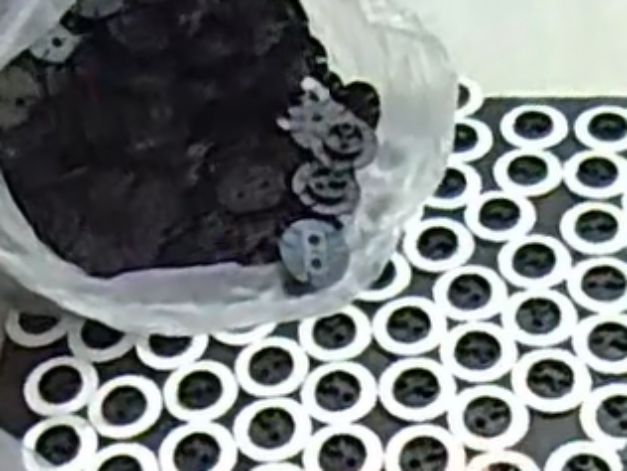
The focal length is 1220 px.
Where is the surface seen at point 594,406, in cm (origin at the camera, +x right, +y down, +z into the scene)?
(10.1, 6.1, 43.9)

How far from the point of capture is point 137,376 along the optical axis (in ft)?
1.524

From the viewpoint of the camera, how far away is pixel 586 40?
23.55 inches

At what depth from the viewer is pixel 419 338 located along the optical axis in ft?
1.533

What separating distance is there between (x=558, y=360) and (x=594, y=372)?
0.53 inches

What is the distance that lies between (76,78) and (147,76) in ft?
0.100

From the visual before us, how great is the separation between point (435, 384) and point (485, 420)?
0.024 m

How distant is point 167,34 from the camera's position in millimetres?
530

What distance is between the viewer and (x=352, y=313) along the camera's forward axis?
474 mm

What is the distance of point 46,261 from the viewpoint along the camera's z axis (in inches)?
16.81

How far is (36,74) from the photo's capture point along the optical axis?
0.506 m

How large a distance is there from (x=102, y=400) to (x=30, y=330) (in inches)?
1.95

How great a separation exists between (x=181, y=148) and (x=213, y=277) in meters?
0.068

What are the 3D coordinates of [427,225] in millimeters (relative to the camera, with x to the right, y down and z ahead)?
(47, -4, 502)

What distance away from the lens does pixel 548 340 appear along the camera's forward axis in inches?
18.14

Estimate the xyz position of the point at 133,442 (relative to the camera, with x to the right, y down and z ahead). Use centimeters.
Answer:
(-6.6, 7.6, 44.3)

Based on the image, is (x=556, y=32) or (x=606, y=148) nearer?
(x=606, y=148)

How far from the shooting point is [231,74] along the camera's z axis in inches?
20.90

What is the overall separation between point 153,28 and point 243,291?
0.131m

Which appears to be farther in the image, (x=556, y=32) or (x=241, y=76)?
(x=556, y=32)
